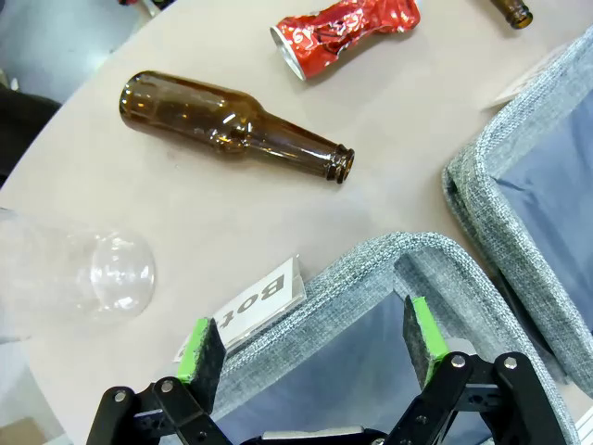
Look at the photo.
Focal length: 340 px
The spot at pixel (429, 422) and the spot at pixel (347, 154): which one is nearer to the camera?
The spot at pixel (429, 422)

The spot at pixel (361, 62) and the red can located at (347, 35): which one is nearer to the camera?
The red can located at (347, 35)

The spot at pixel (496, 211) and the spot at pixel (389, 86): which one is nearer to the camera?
The spot at pixel (496, 211)

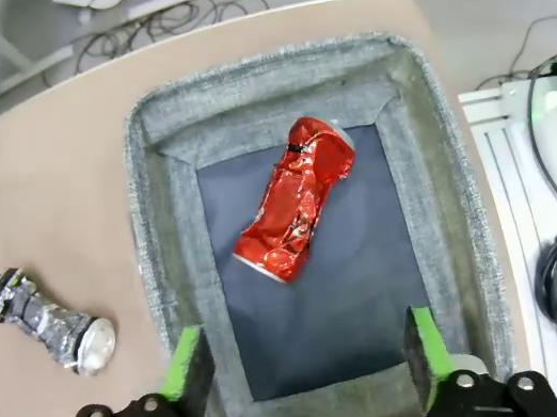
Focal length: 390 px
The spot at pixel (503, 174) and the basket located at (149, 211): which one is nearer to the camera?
The basket located at (149, 211)

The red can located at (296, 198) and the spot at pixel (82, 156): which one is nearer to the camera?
The red can located at (296, 198)

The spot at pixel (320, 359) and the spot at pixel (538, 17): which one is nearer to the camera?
The spot at pixel (320, 359)

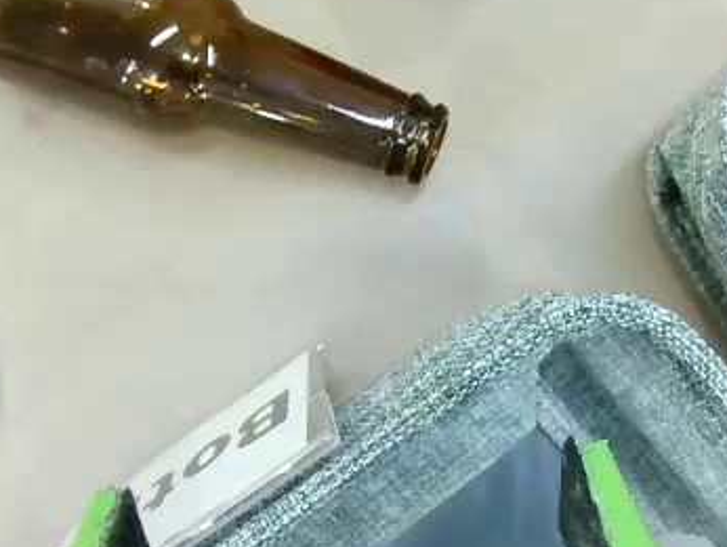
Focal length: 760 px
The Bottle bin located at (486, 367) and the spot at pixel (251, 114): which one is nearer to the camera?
The Bottle bin located at (486, 367)

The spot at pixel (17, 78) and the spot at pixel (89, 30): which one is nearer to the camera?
The spot at pixel (89, 30)

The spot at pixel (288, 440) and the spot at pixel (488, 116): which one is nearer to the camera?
The spot at pixel (288, 440)

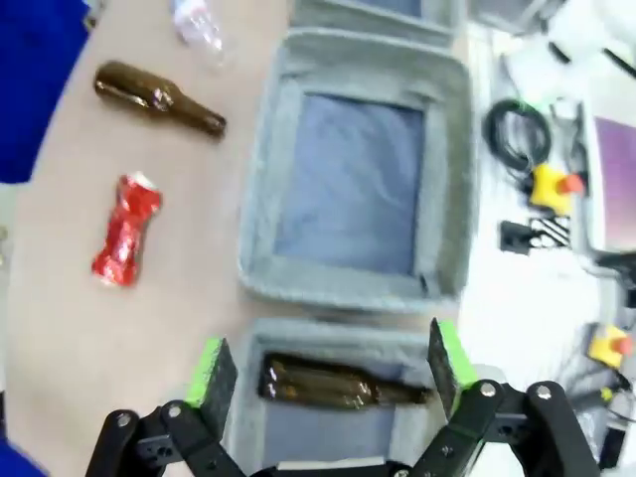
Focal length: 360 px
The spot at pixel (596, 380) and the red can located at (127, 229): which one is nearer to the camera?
The red can located at (127, 229)

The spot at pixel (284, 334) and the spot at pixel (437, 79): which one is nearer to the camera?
The spot at pixel (284, 334)

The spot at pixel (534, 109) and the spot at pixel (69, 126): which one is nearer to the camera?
The spot at pixel (69, 126)

